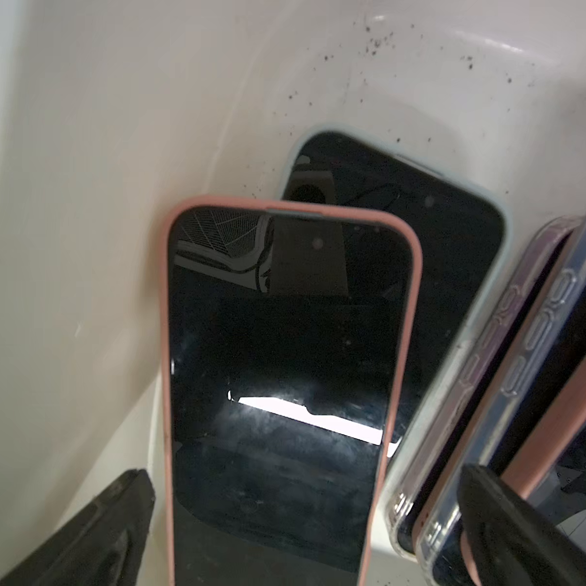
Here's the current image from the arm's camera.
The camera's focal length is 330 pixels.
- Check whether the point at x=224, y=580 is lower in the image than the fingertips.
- Yes.
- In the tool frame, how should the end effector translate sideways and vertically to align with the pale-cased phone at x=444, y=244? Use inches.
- Right: 2.0 in, up: 2.1 in.
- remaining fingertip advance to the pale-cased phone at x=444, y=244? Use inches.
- 1.6 in.
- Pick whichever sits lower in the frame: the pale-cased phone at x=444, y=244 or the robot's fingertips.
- The robot's fingertips.
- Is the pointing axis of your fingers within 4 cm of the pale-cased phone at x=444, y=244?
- No.
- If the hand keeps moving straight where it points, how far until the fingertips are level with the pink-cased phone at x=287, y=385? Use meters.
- 0.025 m.
